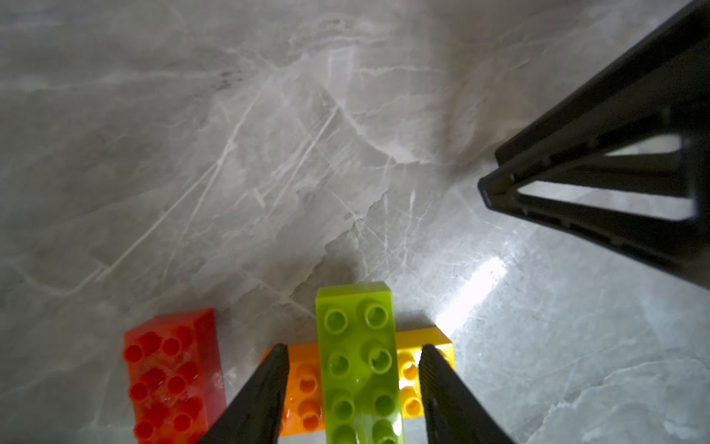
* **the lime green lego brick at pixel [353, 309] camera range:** 101 mm
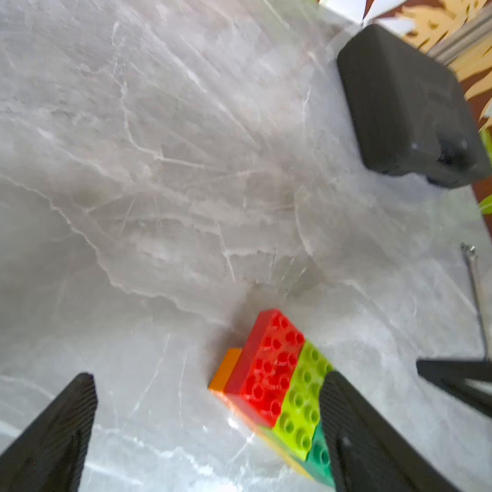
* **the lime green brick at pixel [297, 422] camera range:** 199 mm
